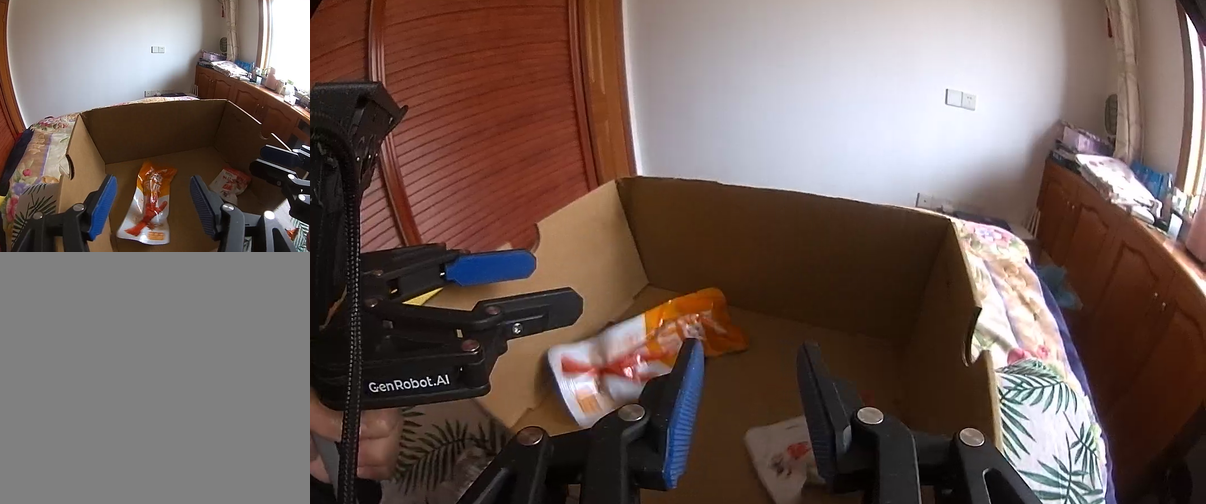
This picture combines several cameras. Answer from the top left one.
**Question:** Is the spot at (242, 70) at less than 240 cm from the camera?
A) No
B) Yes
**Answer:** B)

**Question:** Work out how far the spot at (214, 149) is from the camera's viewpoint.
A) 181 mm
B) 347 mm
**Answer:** B)

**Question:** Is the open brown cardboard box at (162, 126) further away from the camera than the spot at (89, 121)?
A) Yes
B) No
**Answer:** A)

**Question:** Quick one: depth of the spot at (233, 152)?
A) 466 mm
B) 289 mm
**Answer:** B)

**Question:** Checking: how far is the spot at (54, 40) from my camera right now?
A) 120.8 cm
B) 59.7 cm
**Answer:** A)

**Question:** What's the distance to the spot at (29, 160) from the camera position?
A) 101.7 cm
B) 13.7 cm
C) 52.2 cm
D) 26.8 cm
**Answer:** C)

